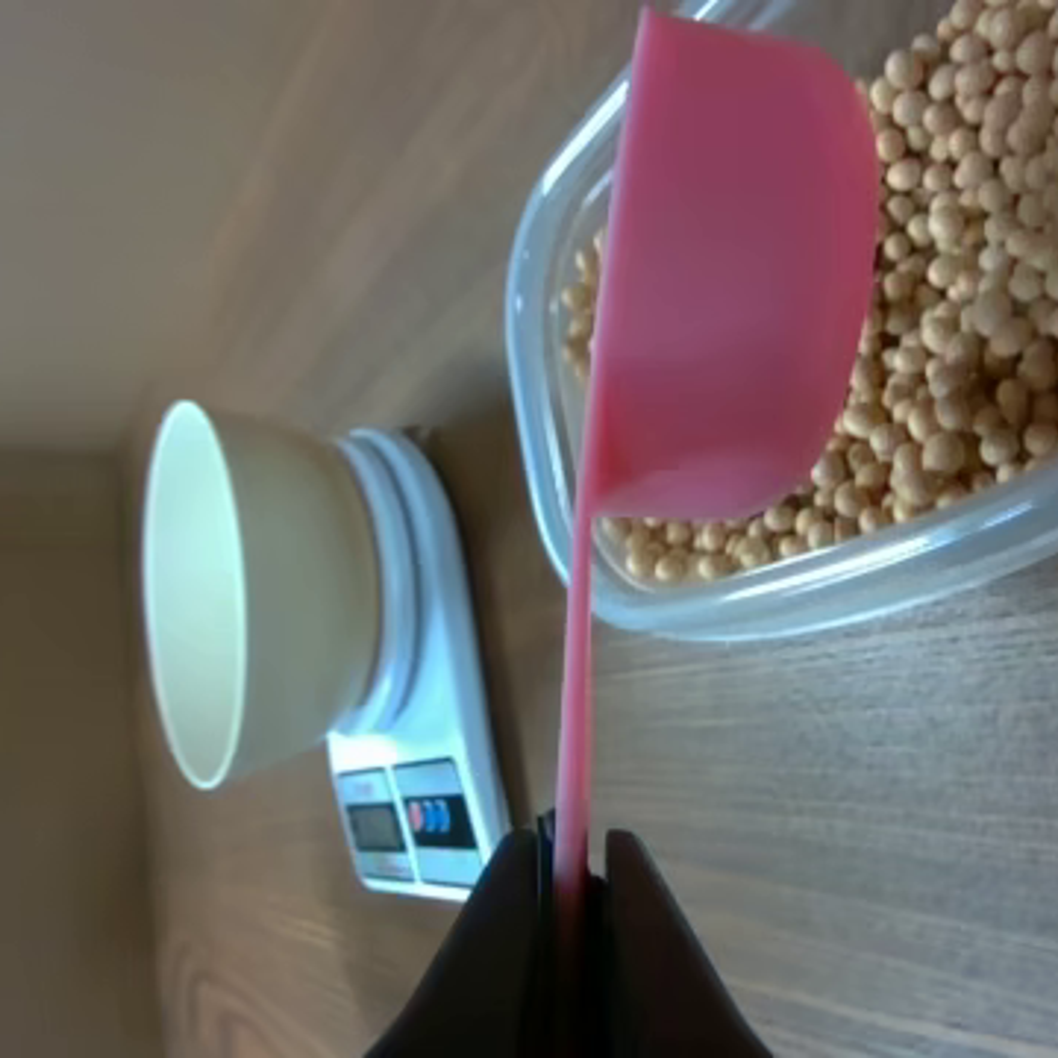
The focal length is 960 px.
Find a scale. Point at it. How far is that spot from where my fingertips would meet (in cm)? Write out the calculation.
Where the fingertips would meet: pixel (573, 877), depth ≈ 9.5 cm
Scale: pixel (412, 745), depth ≈ 41.7 cm
Ahead = object depth − fingertip depth = 41.7 − 9.5 = 32.2 cm
Right of the fingertips ≈ -7.1 cm
Down from the fingertips ≈ 6.0 cm
Distance = √(ahead² + right² + down²) = √(32.2² + (-7.1)² + 6.0²) = 33.5 cm
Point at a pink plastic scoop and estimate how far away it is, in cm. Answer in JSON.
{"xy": [745, 180], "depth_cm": 11.4}
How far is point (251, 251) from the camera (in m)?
0.671
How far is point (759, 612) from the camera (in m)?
0.177
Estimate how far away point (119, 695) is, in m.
1.101
